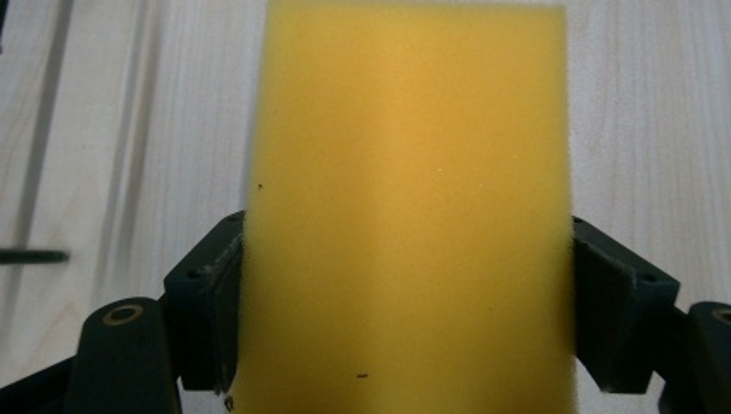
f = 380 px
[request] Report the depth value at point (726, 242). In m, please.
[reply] I'd say 0.120 metres.
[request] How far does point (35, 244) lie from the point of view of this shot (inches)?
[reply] Estimated at 4.8 inches.
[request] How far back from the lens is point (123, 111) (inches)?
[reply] It's about 5.1 inches away.
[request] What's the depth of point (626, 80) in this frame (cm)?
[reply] Roughly 13.0 centimetres from the viewpoint.
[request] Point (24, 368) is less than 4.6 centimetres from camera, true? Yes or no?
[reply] No.
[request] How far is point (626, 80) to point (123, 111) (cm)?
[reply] Straight line: 17.7 centimetres.
